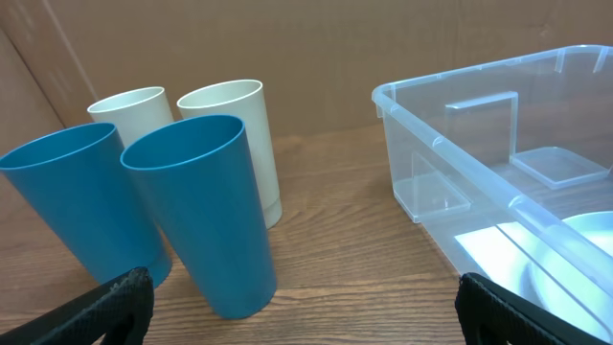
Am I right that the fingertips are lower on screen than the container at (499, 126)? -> yes
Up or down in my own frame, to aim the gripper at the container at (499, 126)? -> down
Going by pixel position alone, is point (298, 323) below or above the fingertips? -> below
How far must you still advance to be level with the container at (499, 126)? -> 0.316 m
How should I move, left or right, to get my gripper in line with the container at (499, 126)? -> right
